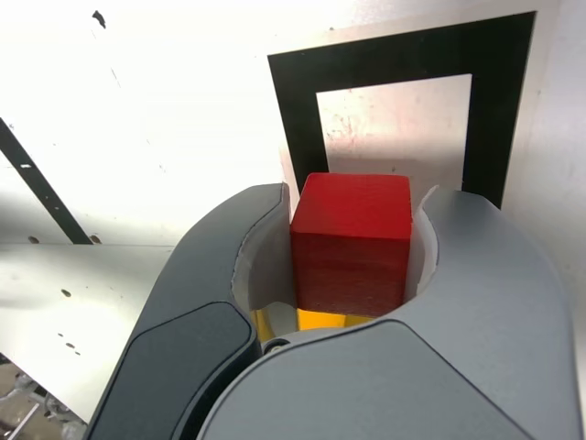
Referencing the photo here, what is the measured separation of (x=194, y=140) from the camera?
0.612 feet

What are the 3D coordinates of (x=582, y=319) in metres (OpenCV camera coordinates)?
(0.165, 0.056, 0.200)

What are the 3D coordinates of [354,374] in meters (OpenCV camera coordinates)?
(0.010, 0.024, 0.056)

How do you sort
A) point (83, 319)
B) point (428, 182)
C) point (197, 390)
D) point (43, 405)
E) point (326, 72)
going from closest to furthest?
point (197, 390) → point (326, 72) → point (428, 182) → point (83, 319) → point (43, 405)

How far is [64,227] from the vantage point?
0.26 meters

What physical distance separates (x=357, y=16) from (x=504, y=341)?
4.82 inches

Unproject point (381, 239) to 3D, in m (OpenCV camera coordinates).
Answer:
(0.028, 0.006, 0.111)

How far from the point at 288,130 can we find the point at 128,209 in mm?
127

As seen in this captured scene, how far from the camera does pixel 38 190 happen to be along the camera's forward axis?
243mm

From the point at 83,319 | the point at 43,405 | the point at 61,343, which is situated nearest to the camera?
the point at 83,319

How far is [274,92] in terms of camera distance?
0.16 meters

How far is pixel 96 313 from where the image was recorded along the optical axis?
338mm

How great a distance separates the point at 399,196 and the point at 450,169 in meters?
0.05

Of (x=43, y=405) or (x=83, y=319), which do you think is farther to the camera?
(x=43, y=405)

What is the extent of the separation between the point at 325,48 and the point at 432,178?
3.01 inches

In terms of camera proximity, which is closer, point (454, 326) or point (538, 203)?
point (454, 326)

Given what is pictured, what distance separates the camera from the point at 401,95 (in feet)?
0.48

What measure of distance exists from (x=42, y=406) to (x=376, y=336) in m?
3.71

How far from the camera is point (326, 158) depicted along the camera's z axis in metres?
0.17

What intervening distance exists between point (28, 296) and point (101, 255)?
144mm

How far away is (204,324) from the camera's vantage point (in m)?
0.07

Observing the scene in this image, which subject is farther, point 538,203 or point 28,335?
point 28,335

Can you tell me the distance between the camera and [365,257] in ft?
0.38
